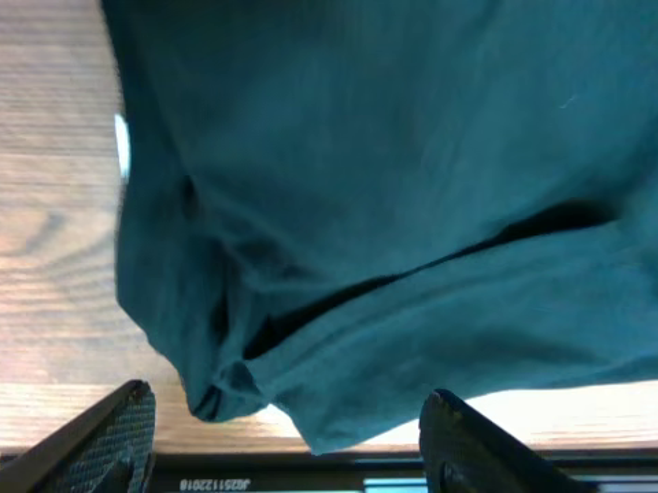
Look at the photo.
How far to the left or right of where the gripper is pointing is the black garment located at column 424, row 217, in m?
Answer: The left-right offset of the black garment located at column 424, row 217 with respect to the end effector is 0.06 metres right.
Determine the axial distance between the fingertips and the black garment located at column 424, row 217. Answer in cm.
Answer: The along-axis distance from the fingertips to the black garment located at column 424, row 217 works out to 10 centimetres.
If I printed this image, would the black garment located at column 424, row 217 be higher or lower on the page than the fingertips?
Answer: In the image, the black garment located at column 424, row 217 appears higher than the fingertips.
